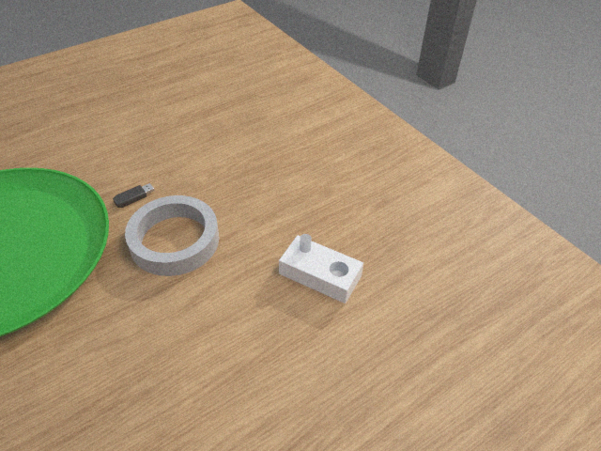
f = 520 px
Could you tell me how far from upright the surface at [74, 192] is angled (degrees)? 65°.
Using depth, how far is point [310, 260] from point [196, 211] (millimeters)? 153 mm.
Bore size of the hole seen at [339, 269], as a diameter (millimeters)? 21 mm.
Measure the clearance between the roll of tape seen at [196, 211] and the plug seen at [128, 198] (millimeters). 34 mm.
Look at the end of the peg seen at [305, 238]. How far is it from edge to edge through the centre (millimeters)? 13 mm.
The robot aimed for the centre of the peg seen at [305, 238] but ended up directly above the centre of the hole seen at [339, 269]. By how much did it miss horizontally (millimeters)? 45 mm.
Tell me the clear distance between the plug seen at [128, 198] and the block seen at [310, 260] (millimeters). 203 mm.
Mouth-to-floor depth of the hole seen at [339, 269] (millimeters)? 16 mm.
